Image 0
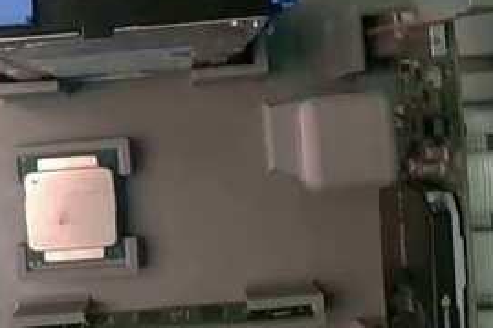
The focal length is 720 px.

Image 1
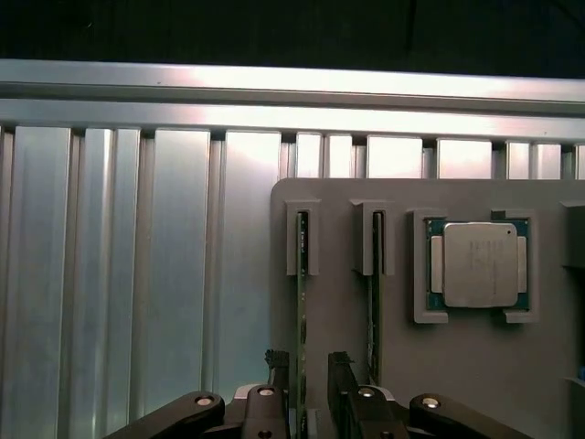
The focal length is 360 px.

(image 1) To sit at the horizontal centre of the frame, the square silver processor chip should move left.
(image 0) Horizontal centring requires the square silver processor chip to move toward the right.
